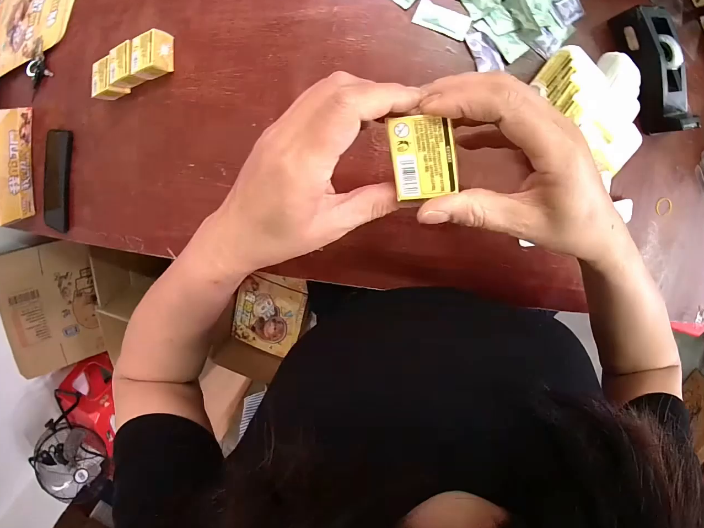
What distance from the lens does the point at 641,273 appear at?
188 millimetres

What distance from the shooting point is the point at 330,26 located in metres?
0.290

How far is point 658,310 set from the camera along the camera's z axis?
20.1 cm

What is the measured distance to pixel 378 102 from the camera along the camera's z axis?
15.2 cm

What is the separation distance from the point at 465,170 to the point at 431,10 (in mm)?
179

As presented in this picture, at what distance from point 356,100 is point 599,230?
15.6 cm

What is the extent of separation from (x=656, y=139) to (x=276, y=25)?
0.460 meters

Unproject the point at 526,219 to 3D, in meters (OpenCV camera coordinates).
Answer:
(0.097, -0.025, 0.171)

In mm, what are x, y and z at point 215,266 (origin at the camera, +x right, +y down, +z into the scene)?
(-89, 2, 208)

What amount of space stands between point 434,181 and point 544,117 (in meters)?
0.071

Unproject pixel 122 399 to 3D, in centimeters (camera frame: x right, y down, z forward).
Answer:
(-20.9, 12.1, 23.7)

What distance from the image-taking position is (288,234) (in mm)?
191

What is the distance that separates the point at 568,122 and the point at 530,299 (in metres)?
0.211

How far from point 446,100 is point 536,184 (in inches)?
2.55

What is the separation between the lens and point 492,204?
17.2 cm

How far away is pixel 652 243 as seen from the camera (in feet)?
0.997

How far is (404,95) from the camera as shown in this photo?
156 mm

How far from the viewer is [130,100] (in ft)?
1.107
